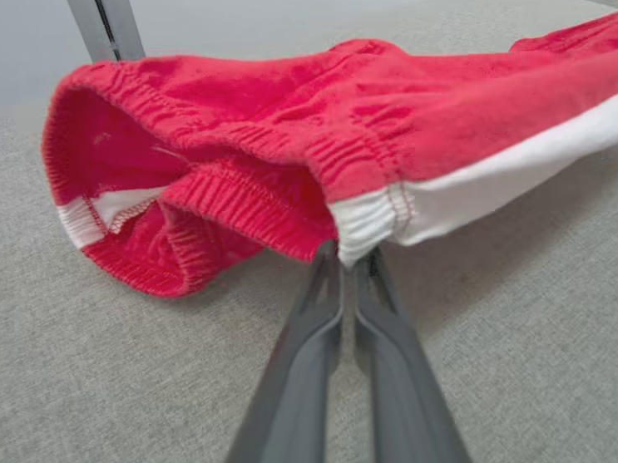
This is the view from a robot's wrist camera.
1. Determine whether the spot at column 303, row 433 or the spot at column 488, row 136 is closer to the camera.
spot at column 303, row 433
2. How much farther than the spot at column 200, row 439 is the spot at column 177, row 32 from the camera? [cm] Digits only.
51.5
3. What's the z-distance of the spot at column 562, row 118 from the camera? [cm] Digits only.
12.6
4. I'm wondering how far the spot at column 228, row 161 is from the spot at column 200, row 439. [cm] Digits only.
9.5
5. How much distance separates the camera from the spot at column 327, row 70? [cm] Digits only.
21.3
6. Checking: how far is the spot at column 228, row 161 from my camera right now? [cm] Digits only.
12.7
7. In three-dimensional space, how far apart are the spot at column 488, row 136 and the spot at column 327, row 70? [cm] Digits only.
12.7
